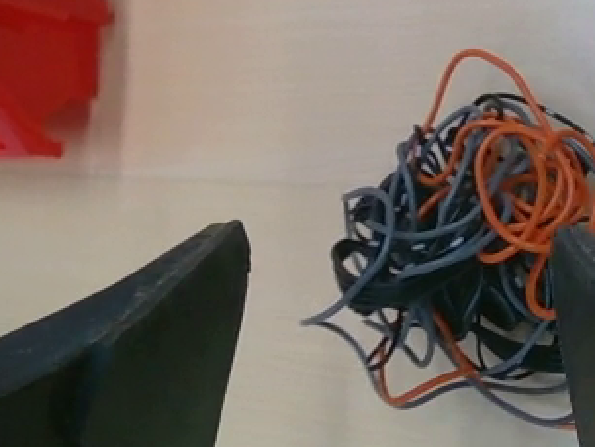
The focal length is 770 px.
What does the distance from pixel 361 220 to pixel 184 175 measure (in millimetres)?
101

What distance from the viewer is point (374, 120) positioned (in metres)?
0.245

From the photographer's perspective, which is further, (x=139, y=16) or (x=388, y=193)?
(x=139, y=16)

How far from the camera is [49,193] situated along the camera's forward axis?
325mm

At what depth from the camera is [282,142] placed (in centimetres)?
26.4

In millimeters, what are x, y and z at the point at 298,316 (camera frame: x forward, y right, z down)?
(261, 1, 30)

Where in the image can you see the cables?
(484,238)

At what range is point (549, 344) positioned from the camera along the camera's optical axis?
0.649 feet

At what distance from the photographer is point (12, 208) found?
336 millimetres

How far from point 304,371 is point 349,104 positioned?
8.9 centimetres

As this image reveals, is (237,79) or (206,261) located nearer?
(206,261)

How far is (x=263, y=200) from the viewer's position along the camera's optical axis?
0.269m

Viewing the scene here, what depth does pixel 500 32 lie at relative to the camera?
22.1 centimetres

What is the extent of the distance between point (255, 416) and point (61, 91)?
0.136 m

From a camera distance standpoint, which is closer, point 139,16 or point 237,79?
point 237,79

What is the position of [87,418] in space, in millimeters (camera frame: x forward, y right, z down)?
(89, -22, 21)

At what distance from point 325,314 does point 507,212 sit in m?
0.088

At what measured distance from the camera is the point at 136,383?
10.1 cm
